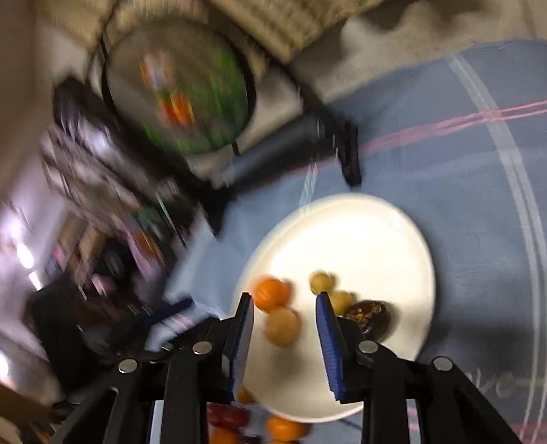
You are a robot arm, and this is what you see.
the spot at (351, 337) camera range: 8.2 centimeters
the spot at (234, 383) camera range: 6.5 centimeters
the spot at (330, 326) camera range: 8.8 centimeters
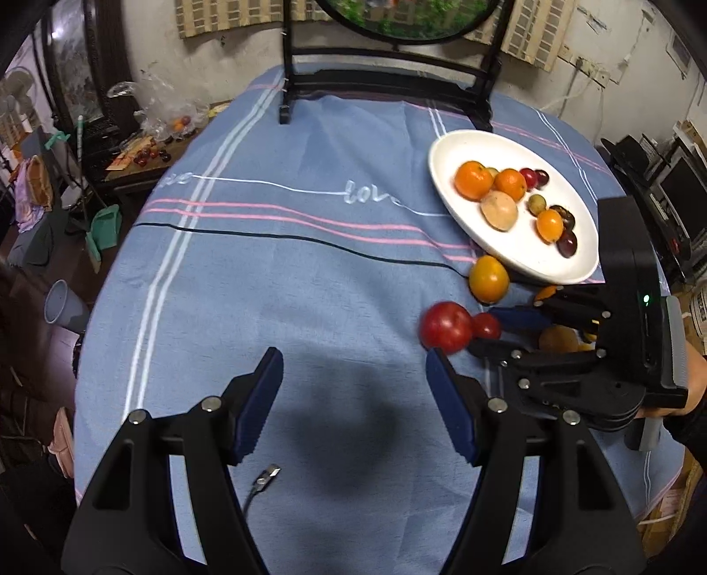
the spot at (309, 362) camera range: 19.5 centimeters
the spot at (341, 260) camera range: 23.8 centimeters
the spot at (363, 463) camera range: 16.1 centimeters
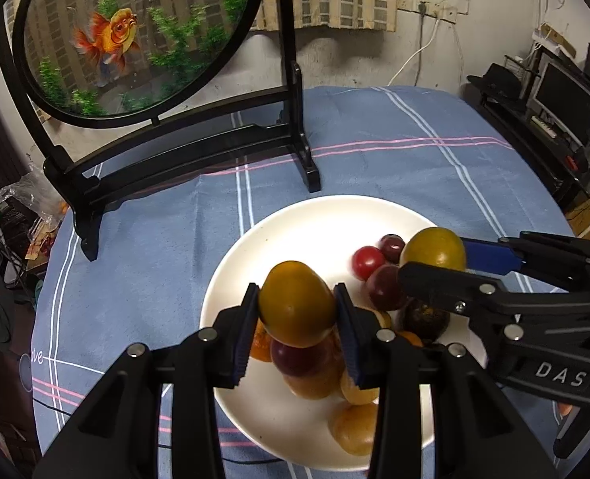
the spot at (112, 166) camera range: 35.8 centimeters
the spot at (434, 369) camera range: 6.4 centimeters
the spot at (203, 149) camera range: 28.8 centimeters
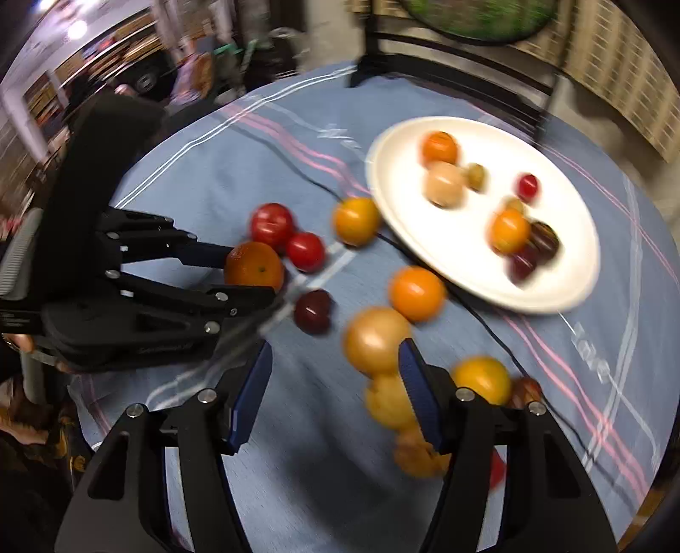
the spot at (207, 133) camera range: 33.0 centimeters
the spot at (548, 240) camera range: 17.0 centimeters
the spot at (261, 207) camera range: 20.0 centimeters
